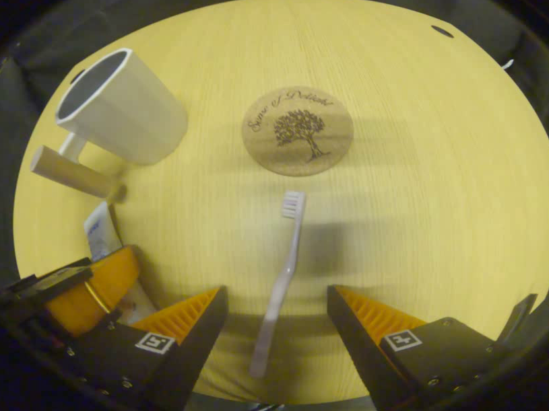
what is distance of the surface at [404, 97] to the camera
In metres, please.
That's 0.161 m.
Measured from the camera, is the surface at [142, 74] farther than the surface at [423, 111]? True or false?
false
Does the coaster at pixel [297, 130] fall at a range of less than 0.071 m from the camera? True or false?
false
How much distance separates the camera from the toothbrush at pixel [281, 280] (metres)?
Roughly 0.149 m from the viewpoint.
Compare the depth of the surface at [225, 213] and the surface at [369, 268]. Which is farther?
The farther one is the surface at [225, 213].
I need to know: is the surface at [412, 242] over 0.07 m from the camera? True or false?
true
